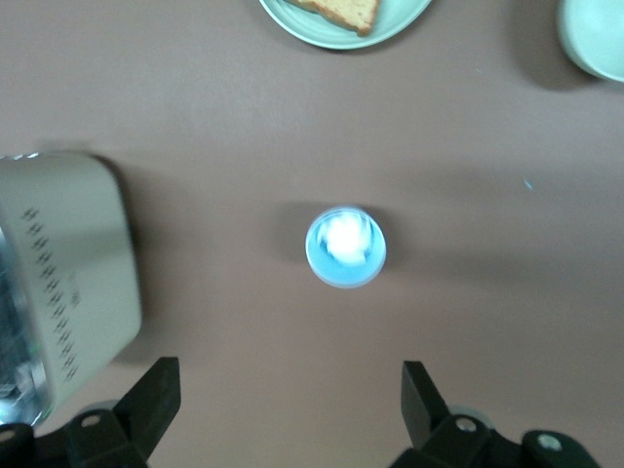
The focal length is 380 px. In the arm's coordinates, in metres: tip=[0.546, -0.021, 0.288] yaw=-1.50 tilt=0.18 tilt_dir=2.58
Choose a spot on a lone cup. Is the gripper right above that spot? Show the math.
Lone cup: pixel (345, 245)
Going straight down, the gripper lands at: (330, 239)
Error right in the picture ≈ 0.017 m
Error up in the picture ≈ -0.007 m
Picture right, in the arm's axes = (cos(yaw), sin(yaw)) = (cos(-1.50), sin(-1.50)) = (0.071, -0.997)
Picture up, in the arm's axes = (-sin(yaw), cos(yaw)) = (0.997, 0.071)
Move = error right · picture right + error up · picture up = 0.017 · (0.071, -0.997) + (-0.007) · (0.997, 0.071) = (-0.006, -0.017) m
Goal = tip + move = (0.546, -0.021) + (-0.006, -0.017) = (0.540, -0.038) m
Distance to move = √((-0.006)² + (-0.017)²) = 0.018 m
Lined up (within 0.02 m)? 0.018 < 0.02, so yes
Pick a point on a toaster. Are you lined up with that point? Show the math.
Toaster: pixel (63, 279)
Going straight down, the gripper lands at: (330, 239)
Error right in the picture ≈ -0.244 m
Error up in the picture ≈ -0.015 m
Picture right, in the arm's axes = (cos(yaw), sin(yaw)) = (cos(-1.50), sin(-1.50)) = (0.071, -0.997)
Picture up, in the arm's axes = (-sin(yaw), cos(yaw)) = (0.997, 0.071)
Move = error right · picture right + error up · picture up = -0.244 · (0.071, -0.997) + (-0.015) · (0.997, 0.071) = (-0.032, 0.242) m
Goal = tip + move = (0.546, -0.021) + (-0.032, 0.242) = (0.514, 0.221) m
Distance to move = √((-0.032)² + 0.242²) = 0.244 m
Lined up (within 0.02 m)? 0.244 ≥ 0.02, so no
